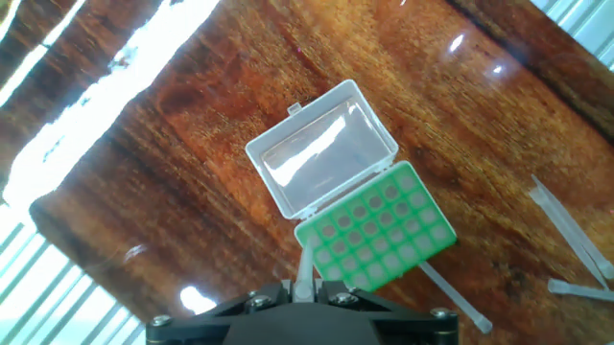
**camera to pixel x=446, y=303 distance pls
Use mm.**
It's about 532mm away.

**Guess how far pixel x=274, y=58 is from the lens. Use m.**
0.532m.

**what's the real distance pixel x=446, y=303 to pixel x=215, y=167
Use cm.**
Approximately 33.1cm.

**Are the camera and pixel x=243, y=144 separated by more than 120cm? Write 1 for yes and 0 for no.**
0

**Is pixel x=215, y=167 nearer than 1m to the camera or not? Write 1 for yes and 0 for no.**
1

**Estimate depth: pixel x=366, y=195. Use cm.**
That's 39.9cm.

